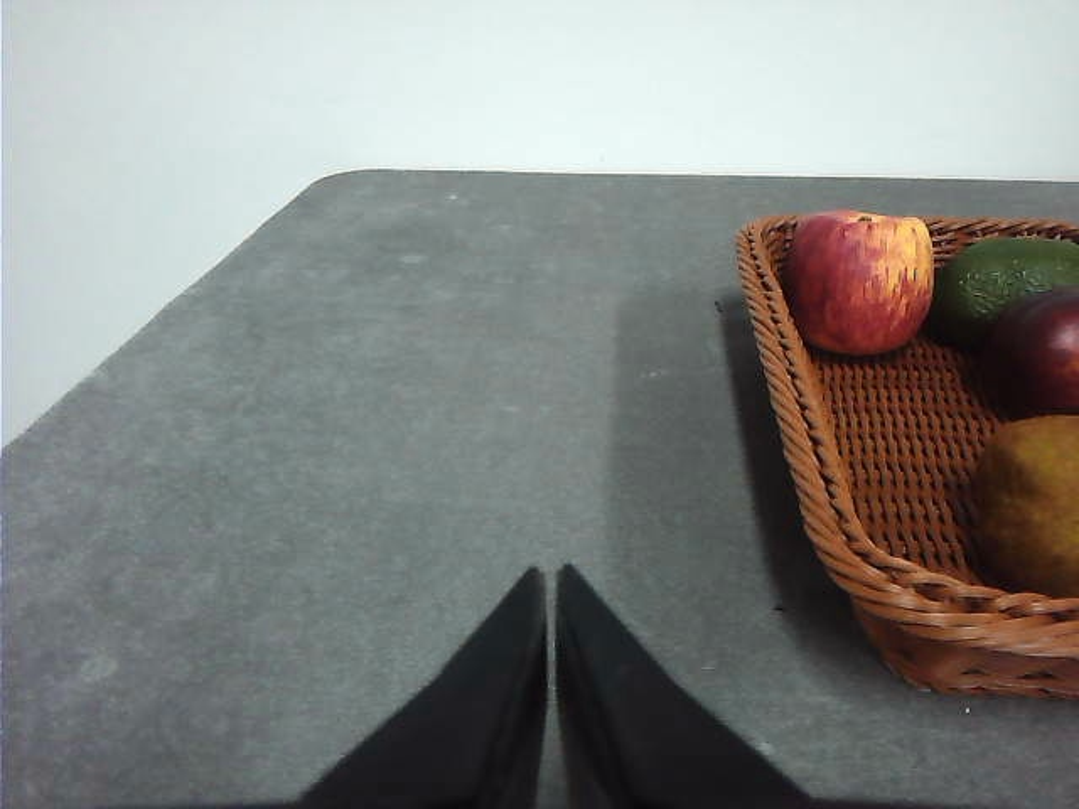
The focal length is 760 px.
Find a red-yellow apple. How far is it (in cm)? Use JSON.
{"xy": [860, 268], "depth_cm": 35.7}
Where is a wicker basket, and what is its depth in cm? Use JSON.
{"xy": [885, 433], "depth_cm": 33.8}
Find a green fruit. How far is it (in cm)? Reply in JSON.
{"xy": [995, 273], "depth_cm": 36.9}
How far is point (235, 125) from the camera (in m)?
0.692
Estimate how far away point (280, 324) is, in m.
0.448
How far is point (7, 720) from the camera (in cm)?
23.1
